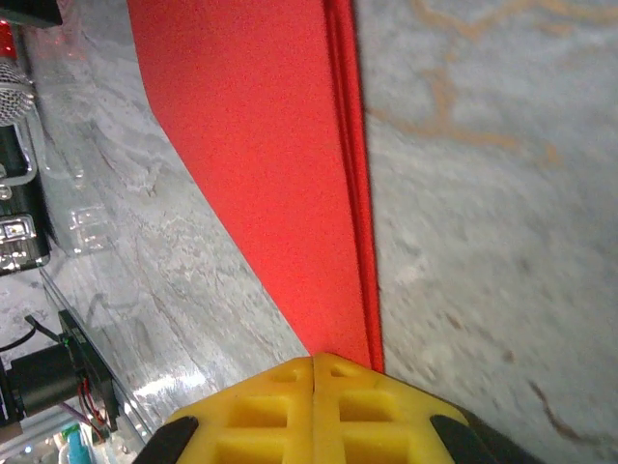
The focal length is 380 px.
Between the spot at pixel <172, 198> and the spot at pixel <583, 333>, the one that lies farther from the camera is the spot at pixel <172, 198>.
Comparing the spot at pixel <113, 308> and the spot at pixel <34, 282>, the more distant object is the spot at pixel <34, 282>.
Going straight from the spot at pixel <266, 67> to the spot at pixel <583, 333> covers 7.5 cm.
